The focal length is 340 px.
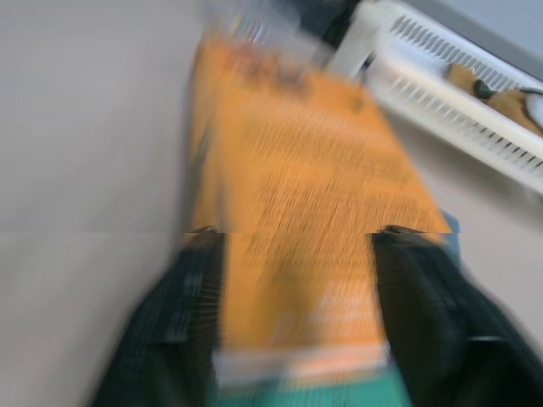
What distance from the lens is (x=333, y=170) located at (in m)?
0.177

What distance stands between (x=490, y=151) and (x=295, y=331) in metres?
0.331

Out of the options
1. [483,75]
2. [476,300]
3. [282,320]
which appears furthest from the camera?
[483,75]

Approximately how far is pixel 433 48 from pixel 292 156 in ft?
1.515

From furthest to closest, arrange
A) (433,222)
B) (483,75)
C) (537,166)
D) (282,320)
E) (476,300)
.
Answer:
(483,75) → (537,166) → (433,222) → (282,320) → (476,300)

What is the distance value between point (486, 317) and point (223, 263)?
59 mm

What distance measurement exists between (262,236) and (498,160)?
33.2 cm

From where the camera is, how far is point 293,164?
0.554 feet

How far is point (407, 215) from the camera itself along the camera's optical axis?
17.4 cm

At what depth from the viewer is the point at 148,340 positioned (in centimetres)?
6.0

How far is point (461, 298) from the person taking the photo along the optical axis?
0.064 metres

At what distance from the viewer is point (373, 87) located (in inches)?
13.18

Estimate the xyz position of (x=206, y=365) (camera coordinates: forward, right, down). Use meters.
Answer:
(0.071, -0.013, 0.035)

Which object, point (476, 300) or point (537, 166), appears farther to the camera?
point (537, 166)

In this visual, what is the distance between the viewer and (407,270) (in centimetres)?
7.2

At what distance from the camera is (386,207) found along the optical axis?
6.77 inches

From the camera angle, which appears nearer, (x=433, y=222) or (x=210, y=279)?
(x=210, y=279)

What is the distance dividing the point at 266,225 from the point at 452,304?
0.086 metres

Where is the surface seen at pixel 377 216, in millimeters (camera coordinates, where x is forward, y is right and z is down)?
(166, 55, 7)

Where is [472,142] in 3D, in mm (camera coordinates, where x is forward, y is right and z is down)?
(342, 212, -63)

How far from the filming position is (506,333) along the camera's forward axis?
0.199 feet

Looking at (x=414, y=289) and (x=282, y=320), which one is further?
(x=282, y=320)

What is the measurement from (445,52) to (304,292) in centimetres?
52.3
